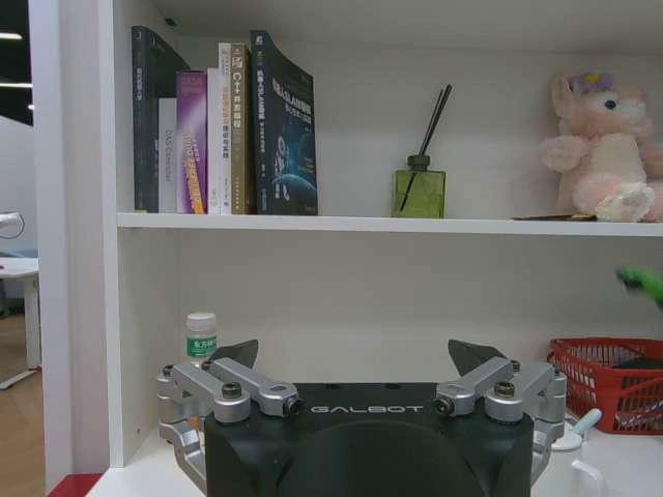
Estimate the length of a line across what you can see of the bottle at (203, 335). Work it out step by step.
Physical size: about 3.9 cm
Edge pixels: (186, 335), (215, 335)
Apparent size = 215 - 186 = 29 px
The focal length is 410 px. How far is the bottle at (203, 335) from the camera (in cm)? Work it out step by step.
Distance = focal length * physical size / apparent size = 410 * 3.9 / 29 = 55.1 cm
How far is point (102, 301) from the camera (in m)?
0.768
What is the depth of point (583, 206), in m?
0.636
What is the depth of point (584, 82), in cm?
70.8
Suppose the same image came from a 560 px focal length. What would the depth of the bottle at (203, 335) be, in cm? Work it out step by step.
Distance = focal length * physical size / apparent size = 560 * 3.9 / 29 = 75.3 cm
